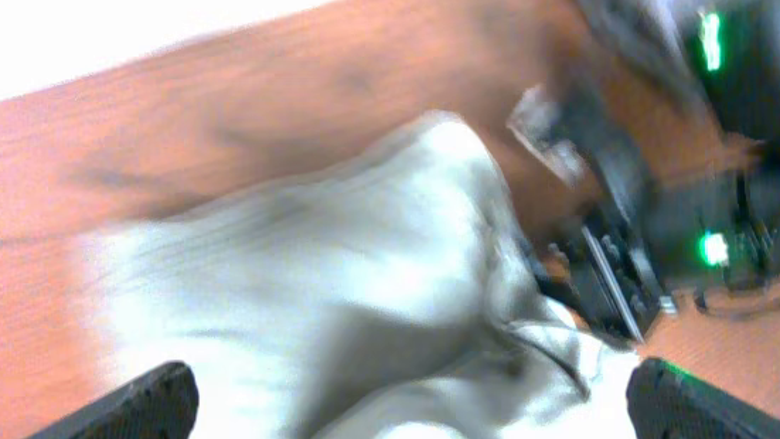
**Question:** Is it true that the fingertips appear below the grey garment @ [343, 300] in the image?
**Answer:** yes

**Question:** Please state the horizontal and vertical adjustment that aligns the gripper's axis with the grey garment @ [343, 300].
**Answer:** left 4.5 centimetres / down 10.4 centimetres

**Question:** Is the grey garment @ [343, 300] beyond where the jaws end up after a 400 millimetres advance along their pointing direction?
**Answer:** no

